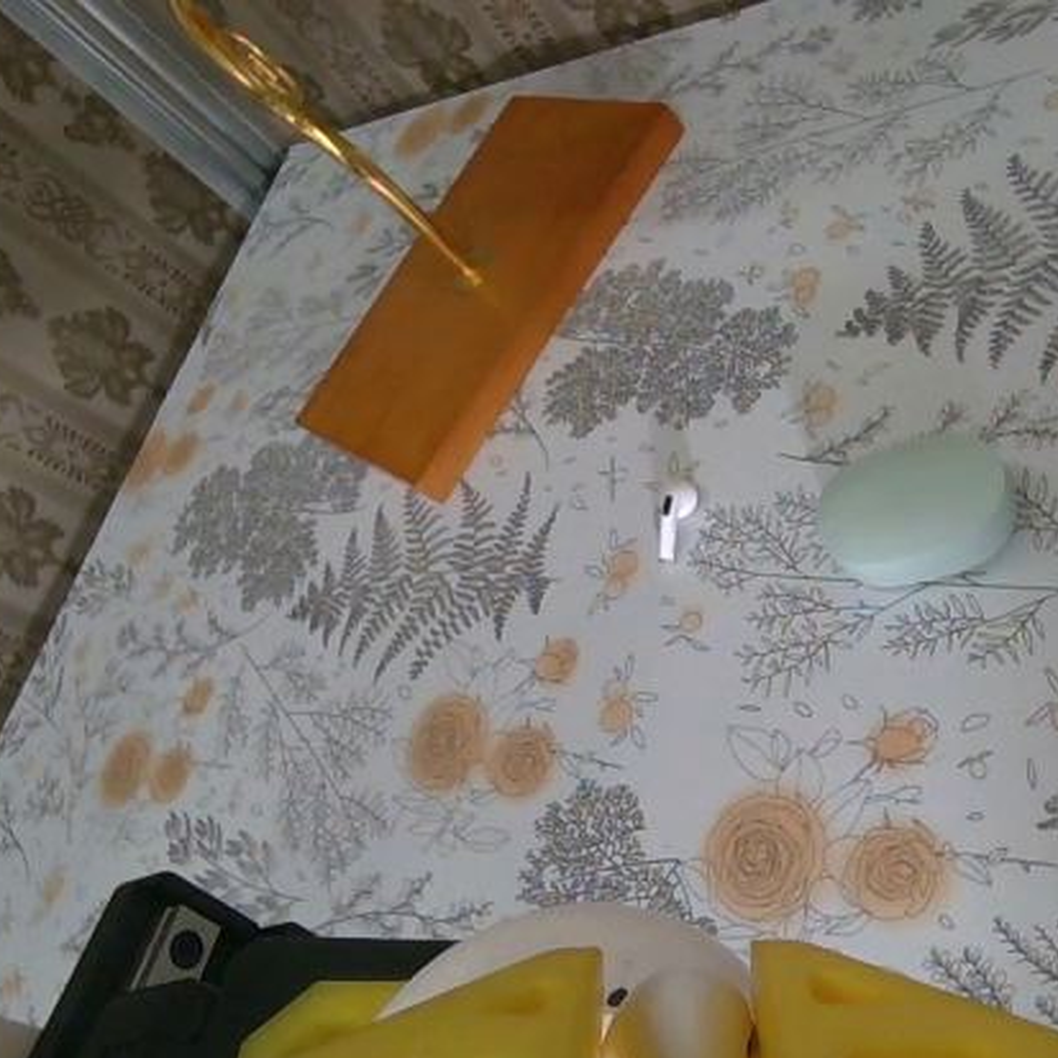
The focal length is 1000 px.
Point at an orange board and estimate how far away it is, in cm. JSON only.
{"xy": [421, 382], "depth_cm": 47.3}
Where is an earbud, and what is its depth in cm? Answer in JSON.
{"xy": [677, 500], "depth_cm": 36.6}
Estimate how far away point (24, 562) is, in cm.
66.3
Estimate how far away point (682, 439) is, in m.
0.39
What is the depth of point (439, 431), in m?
0.45
